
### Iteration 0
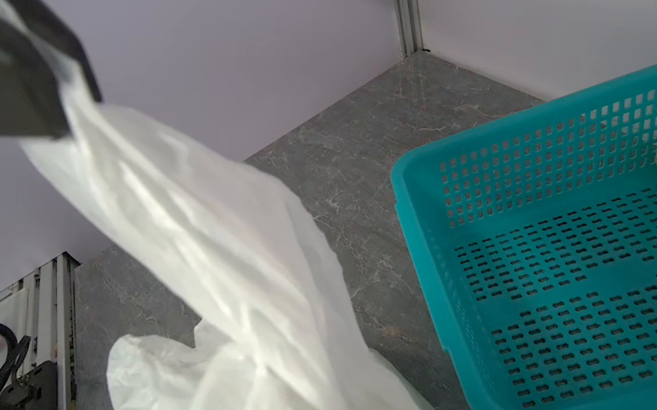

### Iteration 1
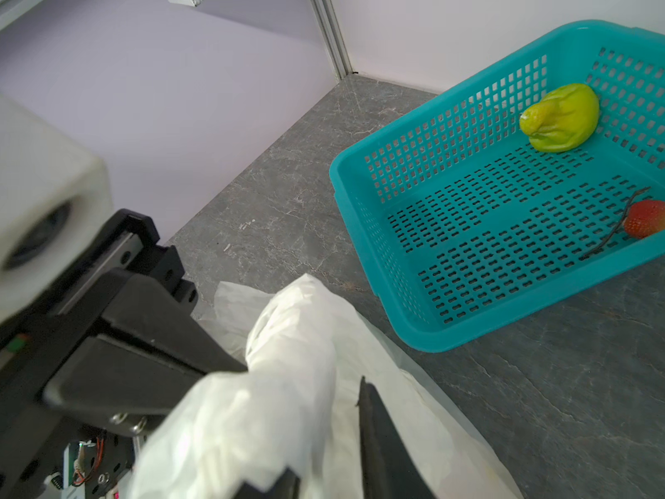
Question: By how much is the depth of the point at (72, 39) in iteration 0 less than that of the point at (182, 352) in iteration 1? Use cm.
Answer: 3.8 centimeters.


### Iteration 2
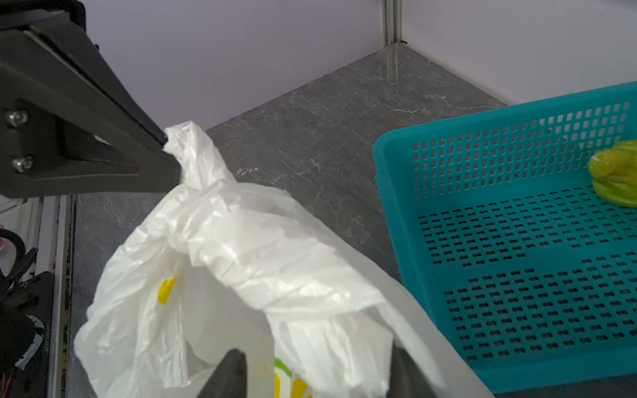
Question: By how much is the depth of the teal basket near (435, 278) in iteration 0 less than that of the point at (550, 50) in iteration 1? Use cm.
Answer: 4.8 centimeters.


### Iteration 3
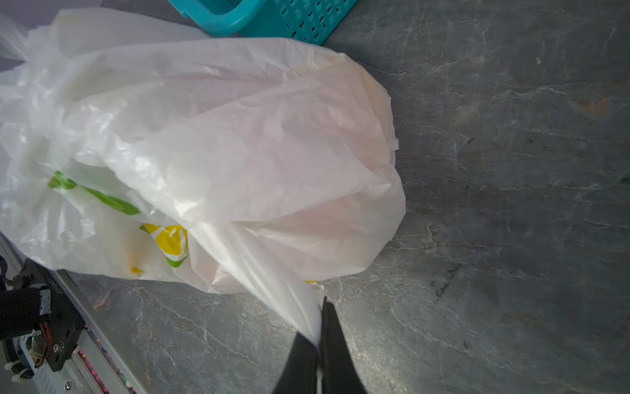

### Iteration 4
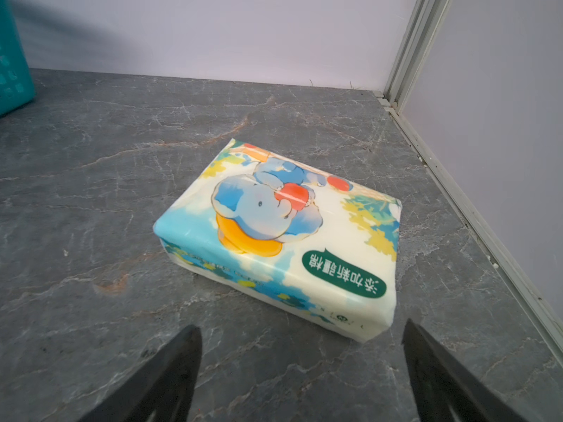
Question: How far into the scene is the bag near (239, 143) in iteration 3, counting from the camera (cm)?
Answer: 7.4 centimeters.

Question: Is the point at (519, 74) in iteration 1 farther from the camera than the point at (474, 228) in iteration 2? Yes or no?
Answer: No.

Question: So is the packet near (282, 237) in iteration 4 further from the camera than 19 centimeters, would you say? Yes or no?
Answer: No.

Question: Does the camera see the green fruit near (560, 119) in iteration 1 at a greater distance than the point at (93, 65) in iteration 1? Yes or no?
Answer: No.

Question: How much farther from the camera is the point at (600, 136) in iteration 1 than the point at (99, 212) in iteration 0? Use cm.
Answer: 27.5 centimeters.

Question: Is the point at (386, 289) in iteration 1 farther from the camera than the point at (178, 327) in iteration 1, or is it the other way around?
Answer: The point at (386, 289) in iteration 1.

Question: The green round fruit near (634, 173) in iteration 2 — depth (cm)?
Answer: 37.4 centimeters.

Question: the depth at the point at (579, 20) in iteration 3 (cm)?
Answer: 16.8 centimeters.

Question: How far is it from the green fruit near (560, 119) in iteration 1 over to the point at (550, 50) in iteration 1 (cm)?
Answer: 8.5 centimeters.

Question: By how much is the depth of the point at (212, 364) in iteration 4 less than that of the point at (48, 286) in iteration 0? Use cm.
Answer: 46.9 centimeters.

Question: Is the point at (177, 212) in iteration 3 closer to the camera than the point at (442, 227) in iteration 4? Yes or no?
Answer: Yes.

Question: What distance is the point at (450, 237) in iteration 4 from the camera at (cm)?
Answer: 21.9 centimeters.

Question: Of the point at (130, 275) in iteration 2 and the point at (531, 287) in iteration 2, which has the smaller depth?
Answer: The point at (130, 275) in iteration 2.

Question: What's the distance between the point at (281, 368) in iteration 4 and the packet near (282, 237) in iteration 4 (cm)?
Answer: 7.8 centimeters.

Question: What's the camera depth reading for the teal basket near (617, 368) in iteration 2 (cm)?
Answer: 23.6 centimeters.

